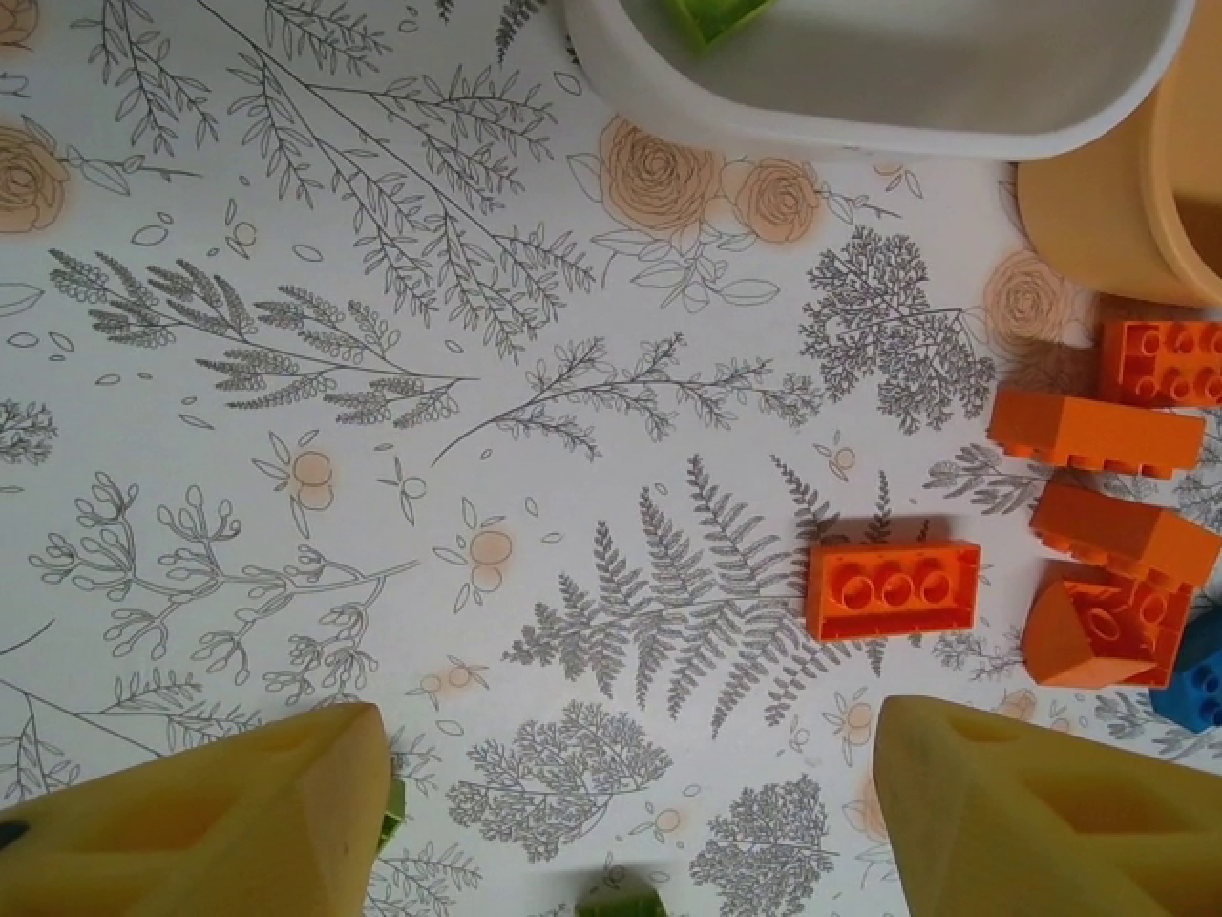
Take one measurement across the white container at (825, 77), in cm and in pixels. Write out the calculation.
Real span ≈ 14.3 cm
Edge pixels: (592, 80), (1156, 80)
Span in pixels = 1156 - 592 = 564 px
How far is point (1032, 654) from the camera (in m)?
0.290
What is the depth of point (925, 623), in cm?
26.8
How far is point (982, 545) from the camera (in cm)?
28.3
